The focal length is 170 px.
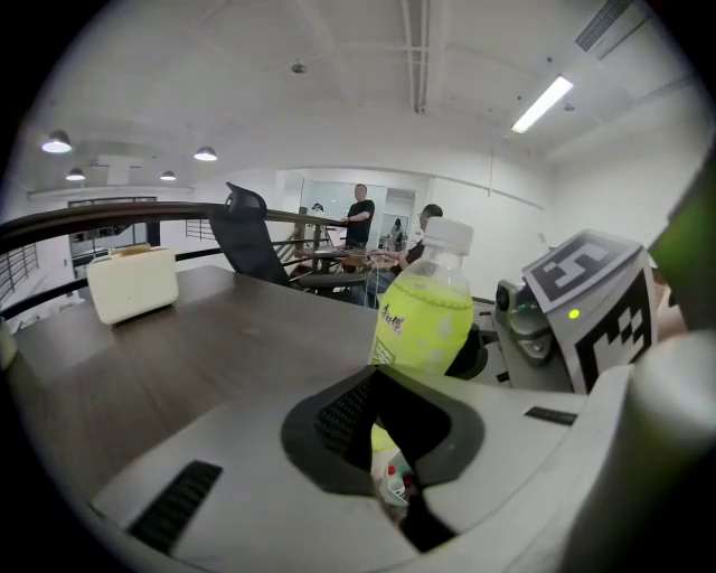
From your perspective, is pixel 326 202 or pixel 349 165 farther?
pixel 326 202

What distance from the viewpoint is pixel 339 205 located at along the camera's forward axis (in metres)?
4.258

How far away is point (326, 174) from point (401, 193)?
2.011 metres

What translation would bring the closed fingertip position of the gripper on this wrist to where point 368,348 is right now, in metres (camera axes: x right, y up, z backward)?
(-0.013, -0.067, -0.183)

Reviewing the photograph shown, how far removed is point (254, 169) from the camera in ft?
9.329

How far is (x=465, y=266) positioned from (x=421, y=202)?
81.37 inches

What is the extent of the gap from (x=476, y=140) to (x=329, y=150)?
2.548 meters

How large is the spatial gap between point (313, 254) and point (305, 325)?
0.788 meters

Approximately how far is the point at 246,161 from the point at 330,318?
4496 millimetres

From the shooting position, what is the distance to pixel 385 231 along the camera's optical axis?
4.583 meters

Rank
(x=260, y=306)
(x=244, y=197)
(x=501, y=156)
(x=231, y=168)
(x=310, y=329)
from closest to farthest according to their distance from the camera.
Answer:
1. (x=310, y=329)
2. (x=260, y=306)
3. (x=244, y=197)
4. (x=501, y=156)
5. (x=231, y=168)

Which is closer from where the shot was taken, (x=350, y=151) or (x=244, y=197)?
(x=244, y=197)

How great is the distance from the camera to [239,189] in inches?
22.43

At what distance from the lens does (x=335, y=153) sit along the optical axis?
2513 mm

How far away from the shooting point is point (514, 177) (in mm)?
2106

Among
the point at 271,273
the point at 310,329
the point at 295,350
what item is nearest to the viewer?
the point at 295,350

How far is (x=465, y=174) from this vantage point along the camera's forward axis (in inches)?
89.40

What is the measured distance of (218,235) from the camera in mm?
466

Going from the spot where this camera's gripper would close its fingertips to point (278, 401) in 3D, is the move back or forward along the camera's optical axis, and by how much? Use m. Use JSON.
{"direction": "forward", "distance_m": 0.051}

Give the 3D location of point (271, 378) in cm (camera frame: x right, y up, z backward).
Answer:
(-13.4, -12.9, -18.8)

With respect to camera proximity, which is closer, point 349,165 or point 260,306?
point 260,306

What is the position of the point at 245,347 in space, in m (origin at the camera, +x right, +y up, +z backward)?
(-0.203, -0.105, -0.226)

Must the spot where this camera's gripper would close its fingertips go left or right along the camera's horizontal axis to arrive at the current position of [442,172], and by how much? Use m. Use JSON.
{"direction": "right", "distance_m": 1.143}

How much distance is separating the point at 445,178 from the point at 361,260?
93.81 inches

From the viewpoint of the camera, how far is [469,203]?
96.96 inches

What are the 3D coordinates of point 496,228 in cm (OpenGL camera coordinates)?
(215.7, 93.0, -246.1)

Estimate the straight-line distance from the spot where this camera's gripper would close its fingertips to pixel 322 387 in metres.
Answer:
0.141
